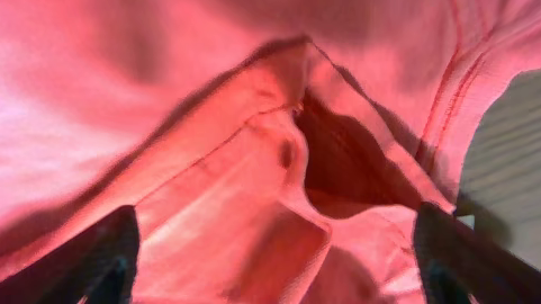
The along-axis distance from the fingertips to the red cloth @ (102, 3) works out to 1.7 inches.
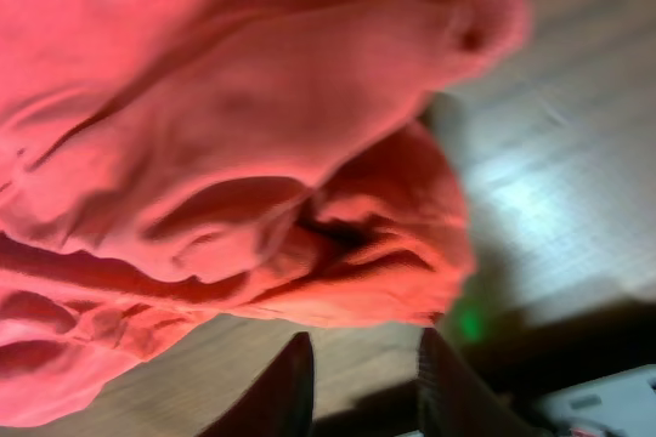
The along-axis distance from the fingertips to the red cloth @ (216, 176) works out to 1.7 inches.
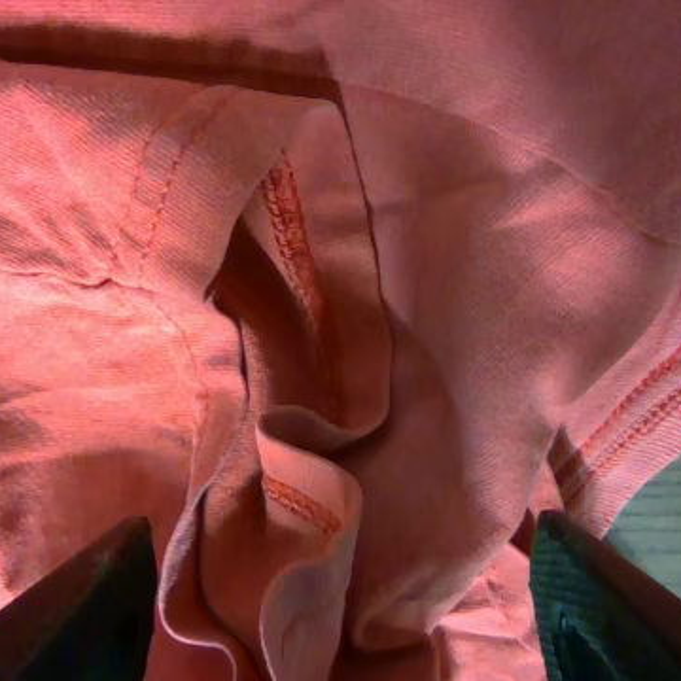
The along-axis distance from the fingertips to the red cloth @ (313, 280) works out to 1.8 inches.
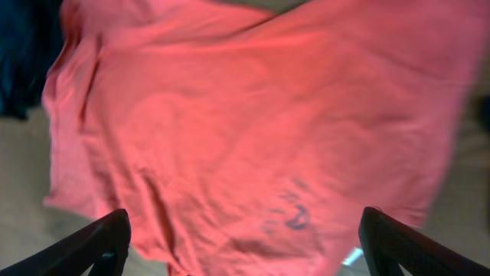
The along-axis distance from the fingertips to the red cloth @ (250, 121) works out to 10.5 inches.
